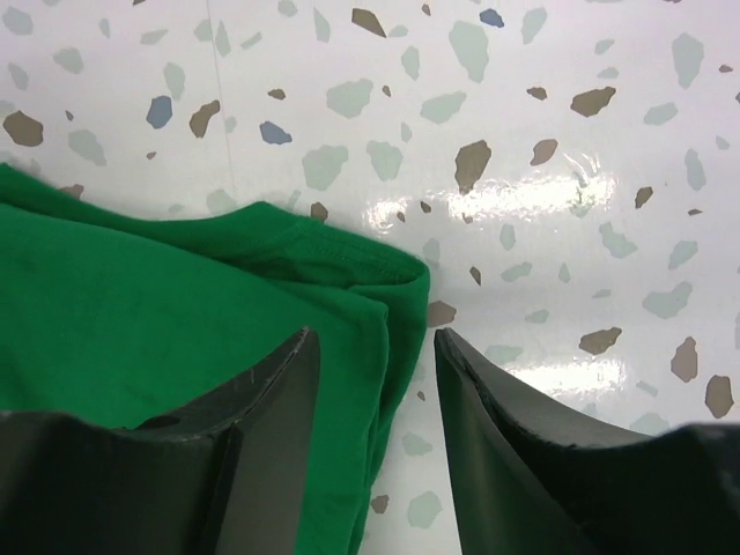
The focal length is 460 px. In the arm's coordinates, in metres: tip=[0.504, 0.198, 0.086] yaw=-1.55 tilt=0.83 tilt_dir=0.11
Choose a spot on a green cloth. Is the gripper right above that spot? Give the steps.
Green cloth: at (130, 315)
Going straight down, the gripper lands at: (385, 323)
Gap right in the image ~ -0.111 m
Gap up in the image ~ 0.002 m
Image right, in the arm's axes = (cos(yaw), sin(yaw)) = (cos(-1.55), sin(-1.55)) = (0.021, -1.000)
Image up, in the arm's axes = (-sin(yaw), cos(yaw)) = (1.000, 0.021)
Move = gap right * image right + gap up * image up = -0.111 * (0.021, -1.000) + 0.002 * (1.000, 0.021) = (0.000, 0.111) m
New position = tip + move = (0.504, 0.198) + (0.000, 0.111) = (0.504, 0.309) m
Length of the move = sqrt(0.000**2 + 0.111**2) = 0.111 m
Lined up (within 0.02 m)? 0.111 >= 0.02, so no
